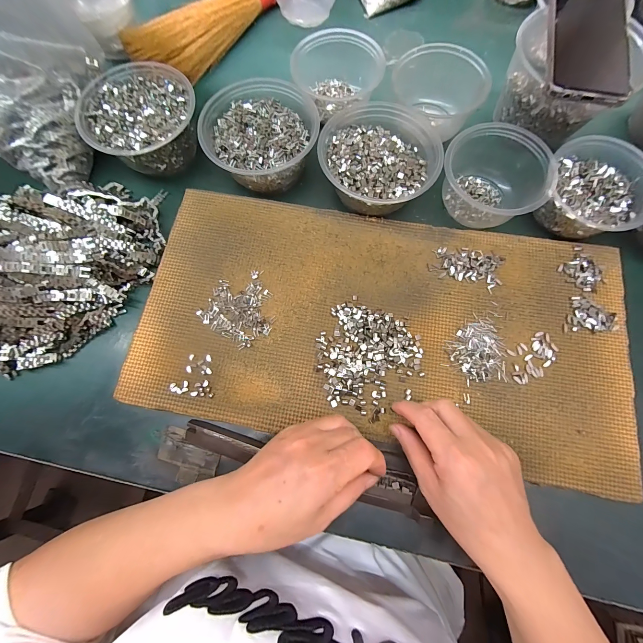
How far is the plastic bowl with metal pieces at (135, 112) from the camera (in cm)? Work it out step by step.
Edge pixels: (74, 119), (192, 119)
True size ≈ 15.0 cm
Size in the image = 192 − 74 = 118 px
Focal length ≈ 280 px
Distance from the camera = focal length × true size ÷ size in the image = 280 × 15.0 ÷ 118 = 35.6 cm
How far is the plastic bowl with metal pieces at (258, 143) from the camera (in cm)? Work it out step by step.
Edge pixels: (197, 134), (318, 134)
True size ≈ 15.1 cm
Size in the image = 318 − 197 = 121 px
Distance from the camera = focal length × true size ÷ size in the image = 280 × 15.1 ÷ 121 = 34.9 cm
